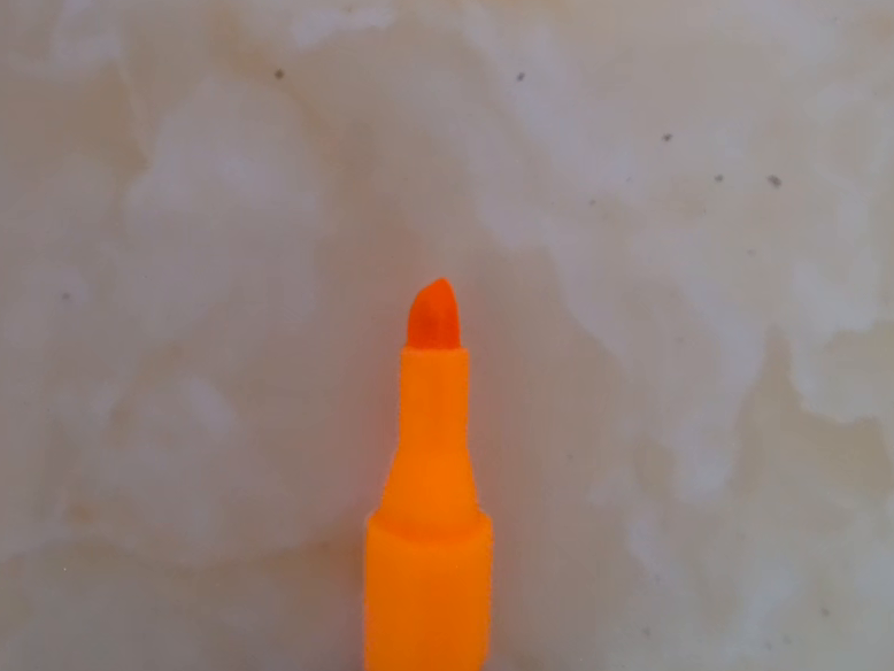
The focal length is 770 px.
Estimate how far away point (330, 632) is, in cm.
9.8
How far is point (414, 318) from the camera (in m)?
0.093
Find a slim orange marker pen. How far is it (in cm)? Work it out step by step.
Location: (430, 534)
Endpoints: (365, 629), (489, 633)
Size in pixels = √((489 - 365)² + (633 - 629)²) = 124 px
Actual size ≈ 1.4 cm
Distance from the camera = focal length × actual size / size in pixels = 770 × 1.4 / 124 = 8.7 cm
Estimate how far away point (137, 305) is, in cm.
9.5
